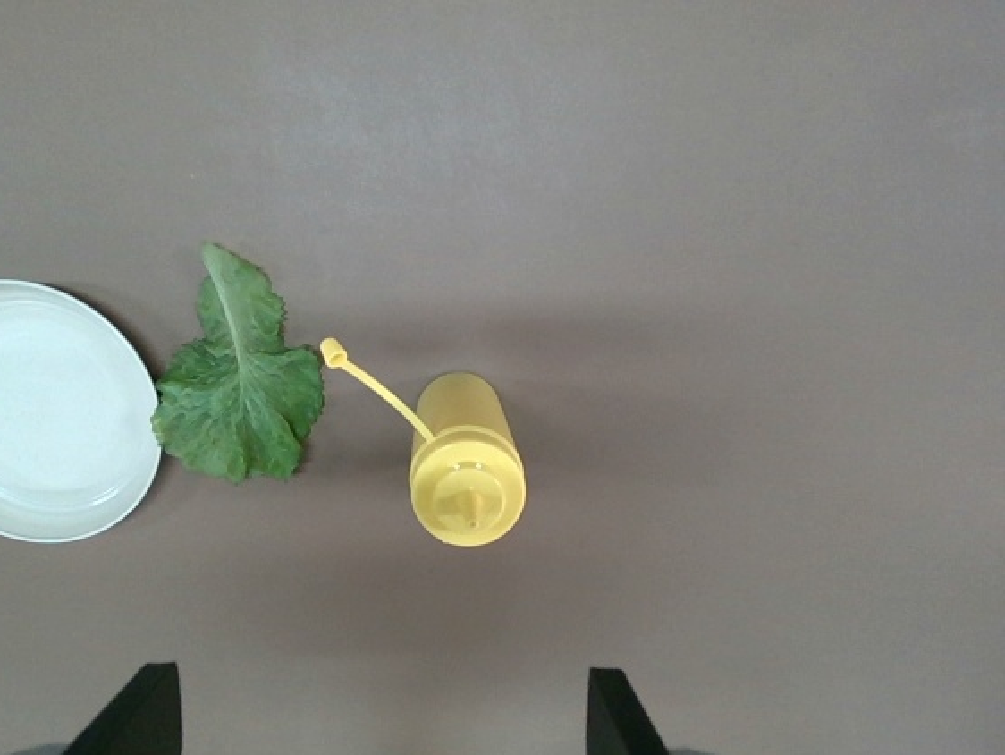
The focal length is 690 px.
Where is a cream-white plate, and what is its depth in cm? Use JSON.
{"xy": [22, 401], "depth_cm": 51.9}
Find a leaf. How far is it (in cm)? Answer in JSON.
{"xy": [240, 394], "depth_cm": 50.2}
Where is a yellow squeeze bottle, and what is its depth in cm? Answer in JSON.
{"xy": [465, 469], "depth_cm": 35.7}
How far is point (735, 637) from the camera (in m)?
0.59
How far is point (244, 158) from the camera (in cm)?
47.1
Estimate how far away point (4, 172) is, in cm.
47.3
